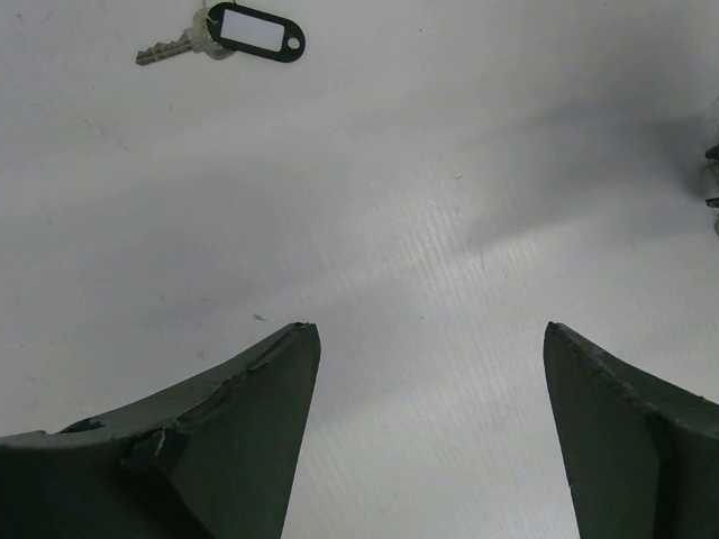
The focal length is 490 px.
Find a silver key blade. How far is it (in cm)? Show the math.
Location: (170, 49)
Endpoints: (136, 59), (191, 40)
Span in the image = √((191 − 136)² + (59 − 40)²) = 58 px
Physical span ≈ 2.8 cm
Distance from the camera = focal length × physical span ÷ span in the image = 490 × 2.8 ÷ 58 = 23.7 cm
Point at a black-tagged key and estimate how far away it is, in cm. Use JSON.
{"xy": [253, 33], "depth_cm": 24.9}
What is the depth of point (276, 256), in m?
0.261
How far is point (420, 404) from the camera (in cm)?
28.2
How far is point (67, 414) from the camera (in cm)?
24.4
